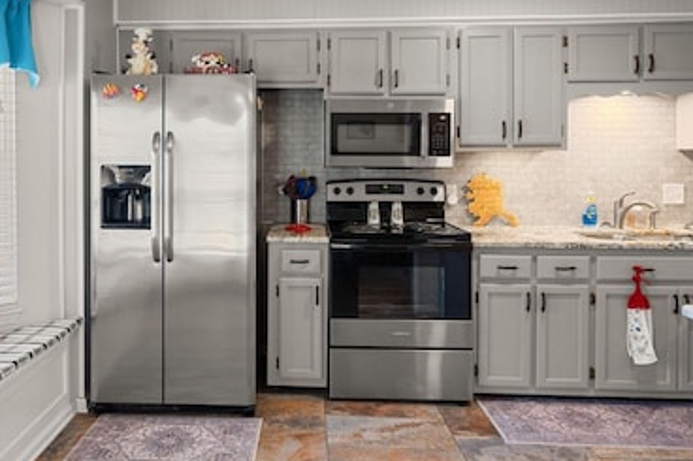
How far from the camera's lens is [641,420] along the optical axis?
3472 mm

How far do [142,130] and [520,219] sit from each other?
2434mm

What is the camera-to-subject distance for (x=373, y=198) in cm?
389

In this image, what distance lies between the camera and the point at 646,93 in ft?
12.5

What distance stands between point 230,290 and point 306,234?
0.62m

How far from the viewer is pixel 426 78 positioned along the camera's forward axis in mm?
3698

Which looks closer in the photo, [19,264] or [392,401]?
[19,264]

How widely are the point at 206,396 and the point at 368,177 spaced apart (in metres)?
1.64

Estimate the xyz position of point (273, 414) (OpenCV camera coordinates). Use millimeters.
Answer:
(-400, 977, 3344)

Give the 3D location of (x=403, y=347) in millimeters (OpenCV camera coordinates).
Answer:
(303, 639, 3534)

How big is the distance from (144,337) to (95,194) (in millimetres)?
803

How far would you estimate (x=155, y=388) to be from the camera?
3.25m

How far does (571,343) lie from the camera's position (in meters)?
3.63

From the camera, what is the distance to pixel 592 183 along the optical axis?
408 centimetres

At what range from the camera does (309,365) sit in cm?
357

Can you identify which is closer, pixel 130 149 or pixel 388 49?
pixel 130 149

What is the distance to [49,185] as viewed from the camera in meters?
3.01

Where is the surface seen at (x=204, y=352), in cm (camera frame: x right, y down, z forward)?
(-76, 65, 326)

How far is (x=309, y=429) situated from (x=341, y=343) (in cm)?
53

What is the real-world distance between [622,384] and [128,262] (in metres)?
2.78
